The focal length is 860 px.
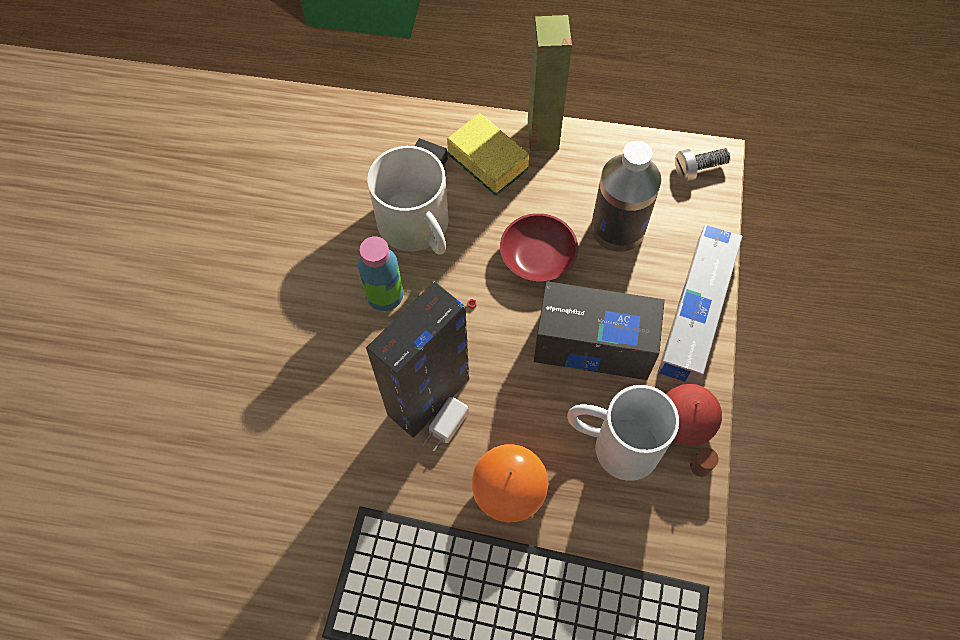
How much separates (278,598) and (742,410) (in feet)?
4.226

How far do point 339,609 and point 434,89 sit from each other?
1.684 meters

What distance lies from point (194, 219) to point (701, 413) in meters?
0.634

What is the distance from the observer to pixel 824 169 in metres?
2.152

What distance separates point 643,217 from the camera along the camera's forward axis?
963 millimetres

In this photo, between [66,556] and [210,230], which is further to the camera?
[210,230]

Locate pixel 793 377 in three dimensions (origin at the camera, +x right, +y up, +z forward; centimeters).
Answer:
(69.6, -12.8, 191.7)

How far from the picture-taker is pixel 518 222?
1.016 meters

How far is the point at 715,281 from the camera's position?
965 millimetres

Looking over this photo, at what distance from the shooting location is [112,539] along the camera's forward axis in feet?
2.900

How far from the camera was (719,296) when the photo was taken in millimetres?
957

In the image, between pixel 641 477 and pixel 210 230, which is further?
pixel 210 230

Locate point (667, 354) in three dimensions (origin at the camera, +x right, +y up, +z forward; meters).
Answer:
(0.201, -0.037, 0.928)

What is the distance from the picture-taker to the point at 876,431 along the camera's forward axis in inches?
73.32

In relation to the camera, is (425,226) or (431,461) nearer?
(431,461)

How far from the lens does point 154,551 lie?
2.882 feet

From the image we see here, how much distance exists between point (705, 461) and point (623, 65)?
64.80 inches

